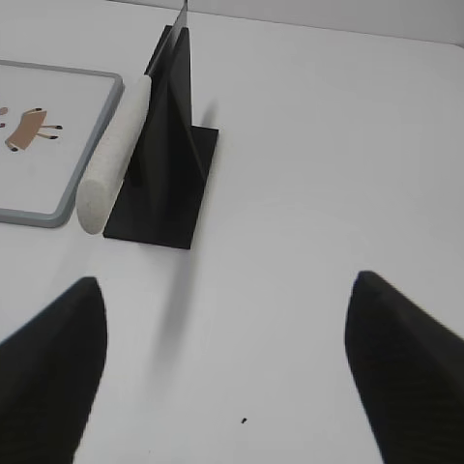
What is the separation between the fingertips and the blade at x=165, y=50? Measure in centimetres. Format: JSON -> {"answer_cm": 30.8}
Gripper pointing at the handle with under 5 centimetres of offset from its axis? Format: JSON -> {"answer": false}
How far does the board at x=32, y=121 sit to either side of the jaws? Measure in centimetres. Format: JSON Count right as positive. -> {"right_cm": -19.7}
lateral offset of the black knife stand at x=157, y=208 from the gripper fingers? Measure in centimetres. Format: JSON Count right as positive. -> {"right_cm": -5.6}
how far do I still have to push forward to be even with the board
Measure in centimetres. Format: JSON -> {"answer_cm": 39.3}
